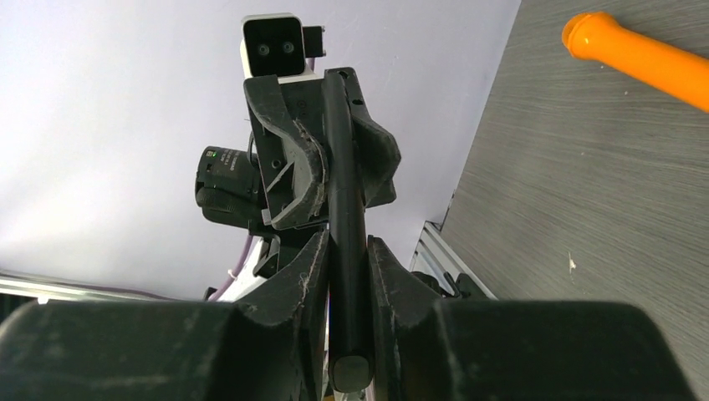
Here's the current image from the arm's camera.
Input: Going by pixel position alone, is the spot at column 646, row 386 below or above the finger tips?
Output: below
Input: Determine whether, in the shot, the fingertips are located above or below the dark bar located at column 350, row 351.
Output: above
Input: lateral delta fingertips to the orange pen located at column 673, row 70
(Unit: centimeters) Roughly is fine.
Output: 27 to the right
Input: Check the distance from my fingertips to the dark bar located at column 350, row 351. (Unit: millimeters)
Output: 55
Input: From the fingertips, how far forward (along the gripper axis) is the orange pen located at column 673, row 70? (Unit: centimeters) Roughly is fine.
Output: 19
